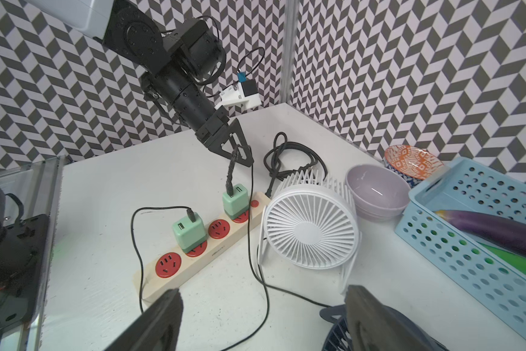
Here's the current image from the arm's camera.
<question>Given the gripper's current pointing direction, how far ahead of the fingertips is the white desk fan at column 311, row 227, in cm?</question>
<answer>14.9 centimetres or so.</answer>
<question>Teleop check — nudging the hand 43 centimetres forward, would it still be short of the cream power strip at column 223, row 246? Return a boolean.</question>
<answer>False</answer>
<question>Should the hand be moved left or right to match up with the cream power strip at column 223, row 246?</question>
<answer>Left, that's it.</answer>
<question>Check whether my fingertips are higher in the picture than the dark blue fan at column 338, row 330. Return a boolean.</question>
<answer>True.</answer>
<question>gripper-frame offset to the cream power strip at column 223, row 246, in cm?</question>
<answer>Move 5.1 centimetres to the left, 16.2 centimetres down and 19.5 centimetres forward.</answer>
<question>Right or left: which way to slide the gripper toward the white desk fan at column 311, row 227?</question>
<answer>Going by the photo, right.</answer>
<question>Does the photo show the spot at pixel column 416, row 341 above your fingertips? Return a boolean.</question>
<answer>False.</answer>
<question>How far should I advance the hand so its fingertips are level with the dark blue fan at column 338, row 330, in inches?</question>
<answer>About 2.8 inches.</answer>
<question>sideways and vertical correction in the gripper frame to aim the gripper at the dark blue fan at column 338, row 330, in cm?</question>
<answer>The in-plane displacement from the gripper axis to the dark blue fan at column 338, row 330 amounts to 9.4 centimetres to the right and 15.8 centimetres down.</answer>
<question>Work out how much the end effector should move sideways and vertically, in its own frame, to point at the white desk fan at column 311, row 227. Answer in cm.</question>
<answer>To line the gripper up with the white desk fan at column 311, row 227 in its own frame, it should move 7.4 centimetres to the right and 8.5 centimetres down.</answer>
